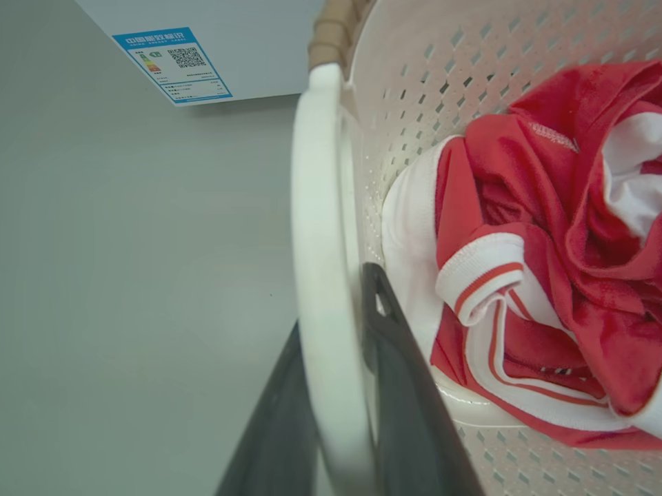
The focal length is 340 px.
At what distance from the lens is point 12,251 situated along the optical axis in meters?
0.31

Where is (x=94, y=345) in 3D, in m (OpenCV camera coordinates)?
(-0.196, 0.081, 0.278)

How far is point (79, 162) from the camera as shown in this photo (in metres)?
0.33

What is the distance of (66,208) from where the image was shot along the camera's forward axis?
0.32 meters

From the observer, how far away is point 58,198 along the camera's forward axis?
1.048ft

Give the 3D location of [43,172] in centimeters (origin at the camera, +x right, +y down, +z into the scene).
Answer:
(-27.7, -7.3, 32.9)

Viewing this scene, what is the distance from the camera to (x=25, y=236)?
0.31 m

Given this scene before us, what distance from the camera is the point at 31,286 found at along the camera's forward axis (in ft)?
0.99

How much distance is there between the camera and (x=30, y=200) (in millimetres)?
323

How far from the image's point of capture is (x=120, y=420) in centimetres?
26.6

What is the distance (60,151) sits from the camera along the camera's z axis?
33.2 centimetres
